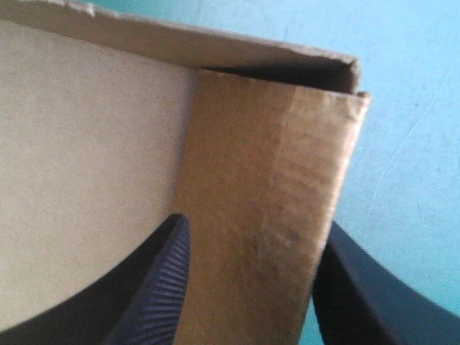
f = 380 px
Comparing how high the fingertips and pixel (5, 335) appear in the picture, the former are higher.
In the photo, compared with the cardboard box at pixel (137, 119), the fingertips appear lower.
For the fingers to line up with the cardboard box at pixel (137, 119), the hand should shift 0.056 meters to the left.
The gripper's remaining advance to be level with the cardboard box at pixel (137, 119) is 0.082 meters.
